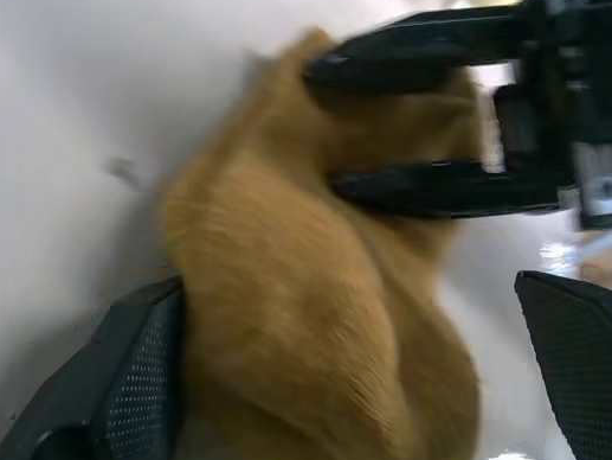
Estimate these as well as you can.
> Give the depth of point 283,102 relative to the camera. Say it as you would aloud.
fourteen centimetres
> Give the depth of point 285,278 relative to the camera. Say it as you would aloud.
eight centimetres
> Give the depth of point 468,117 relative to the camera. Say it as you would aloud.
seventeen centimetres
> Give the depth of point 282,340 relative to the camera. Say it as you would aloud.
eight centimetres
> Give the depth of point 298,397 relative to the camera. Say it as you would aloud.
seven centimetres
